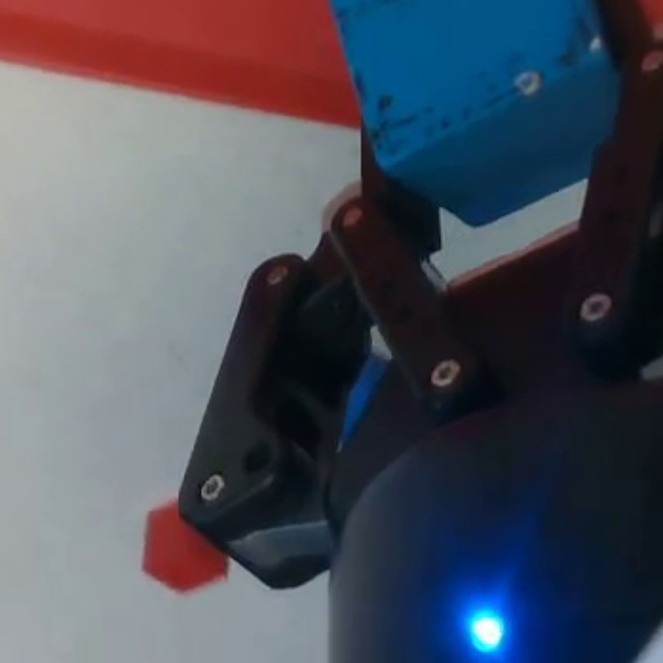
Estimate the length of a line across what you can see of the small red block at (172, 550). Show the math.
Physical span ~ 3.8 cm
Edge pixels: (147, 523), (204, 584)
Apparent span = sqrt((204 - 147)**2 + (584 - 523)**2) = 83 px
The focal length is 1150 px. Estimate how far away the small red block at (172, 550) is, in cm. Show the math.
Depth = focal length * physical span / apparent span = 1150 * 3.8 / 83 = 52.7 cm
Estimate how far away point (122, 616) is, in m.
0.61
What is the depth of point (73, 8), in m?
0.35
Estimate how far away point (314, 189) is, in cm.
40.7
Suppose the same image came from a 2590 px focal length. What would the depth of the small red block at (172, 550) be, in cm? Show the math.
Depth = focal length * physical span / apparent span = 2590 * 3.8 / 83 = 118.6 cm
